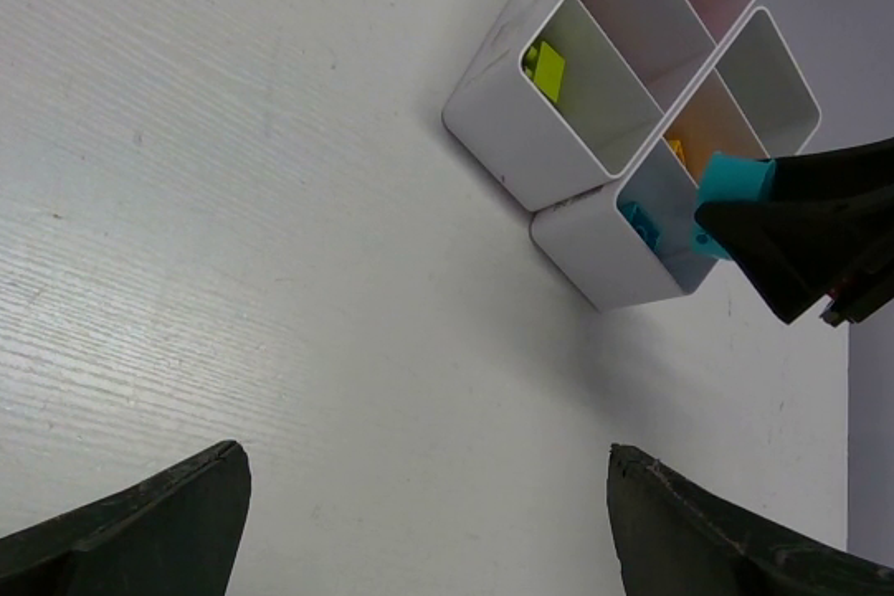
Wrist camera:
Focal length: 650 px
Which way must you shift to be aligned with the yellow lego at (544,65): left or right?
In the photo, the yellow lego at (544,65) is found to the right of the gripper.

